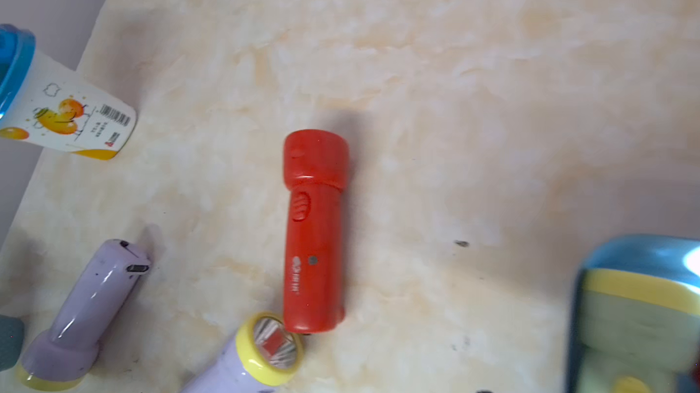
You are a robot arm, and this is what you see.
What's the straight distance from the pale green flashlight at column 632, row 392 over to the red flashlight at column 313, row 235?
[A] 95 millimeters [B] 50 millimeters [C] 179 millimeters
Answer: C
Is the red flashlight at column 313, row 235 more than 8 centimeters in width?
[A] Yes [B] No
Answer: B
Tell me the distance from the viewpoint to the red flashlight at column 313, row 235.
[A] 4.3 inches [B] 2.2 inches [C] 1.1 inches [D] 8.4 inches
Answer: D
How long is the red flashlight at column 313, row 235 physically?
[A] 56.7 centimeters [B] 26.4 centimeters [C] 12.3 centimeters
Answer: C
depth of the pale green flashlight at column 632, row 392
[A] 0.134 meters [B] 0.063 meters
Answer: A
